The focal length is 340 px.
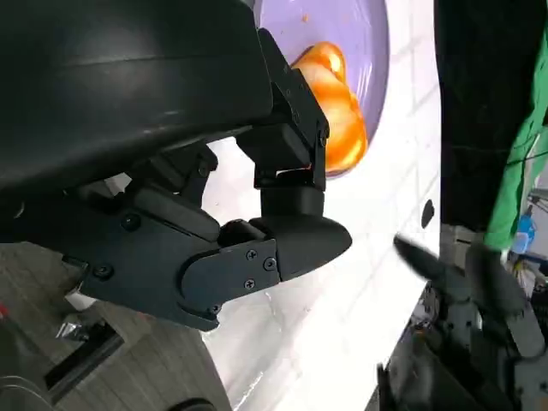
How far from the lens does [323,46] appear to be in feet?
0.88

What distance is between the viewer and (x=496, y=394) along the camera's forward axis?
19.6 centimetres

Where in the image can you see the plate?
(364, 35)

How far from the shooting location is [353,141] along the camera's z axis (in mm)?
278

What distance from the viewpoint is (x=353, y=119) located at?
27.1 centimetres

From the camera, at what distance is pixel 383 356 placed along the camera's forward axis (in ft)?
1.97

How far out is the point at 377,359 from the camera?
0.58 m

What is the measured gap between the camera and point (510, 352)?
0.20 metres
